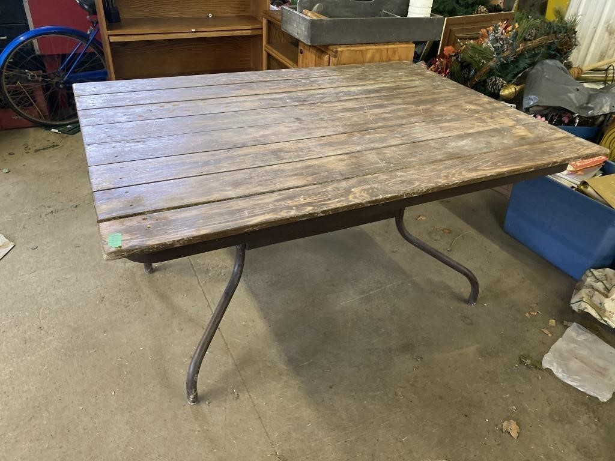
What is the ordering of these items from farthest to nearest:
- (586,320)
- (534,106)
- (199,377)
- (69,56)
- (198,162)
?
(69,56) > (534,106) > (586,320) > (199,377) > (198,162)

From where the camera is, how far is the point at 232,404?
146cm

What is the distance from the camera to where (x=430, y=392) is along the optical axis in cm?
154

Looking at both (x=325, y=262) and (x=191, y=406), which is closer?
(x=191, y=406)

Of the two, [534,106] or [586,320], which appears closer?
[586,320]

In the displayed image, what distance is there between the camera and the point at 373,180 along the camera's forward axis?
3.95ft

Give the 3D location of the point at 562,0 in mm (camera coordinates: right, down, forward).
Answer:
(1512, -1366, 2764)

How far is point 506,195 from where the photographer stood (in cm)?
263

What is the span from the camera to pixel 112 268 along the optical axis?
196 cm

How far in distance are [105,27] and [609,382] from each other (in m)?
2.90

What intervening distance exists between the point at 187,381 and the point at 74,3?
8.76ft

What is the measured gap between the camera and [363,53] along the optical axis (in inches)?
84.5

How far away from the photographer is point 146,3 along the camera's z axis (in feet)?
9.66

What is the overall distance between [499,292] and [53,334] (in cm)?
174

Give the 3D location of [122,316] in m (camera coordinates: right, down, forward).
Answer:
(-0.69, 0.32, 1.74)

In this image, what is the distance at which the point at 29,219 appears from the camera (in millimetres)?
2195

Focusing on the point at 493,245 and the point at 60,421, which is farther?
the point at 493,245

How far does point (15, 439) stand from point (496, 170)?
5.07 feet

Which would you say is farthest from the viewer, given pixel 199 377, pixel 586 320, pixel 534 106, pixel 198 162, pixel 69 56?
pixel 69 56

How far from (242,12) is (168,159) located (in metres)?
2.39

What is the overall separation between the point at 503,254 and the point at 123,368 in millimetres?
1691

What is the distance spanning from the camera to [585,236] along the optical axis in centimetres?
194

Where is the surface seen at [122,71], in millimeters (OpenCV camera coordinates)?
(-1247, -1077, 3146)
